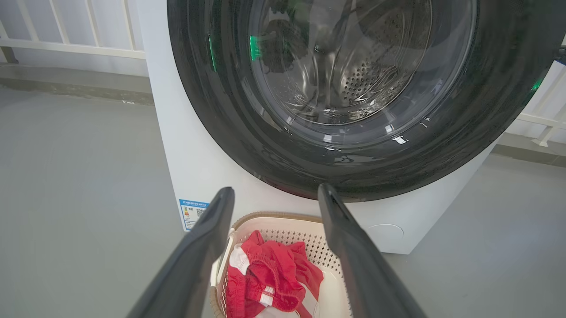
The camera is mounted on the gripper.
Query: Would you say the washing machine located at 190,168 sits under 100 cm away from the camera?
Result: yes
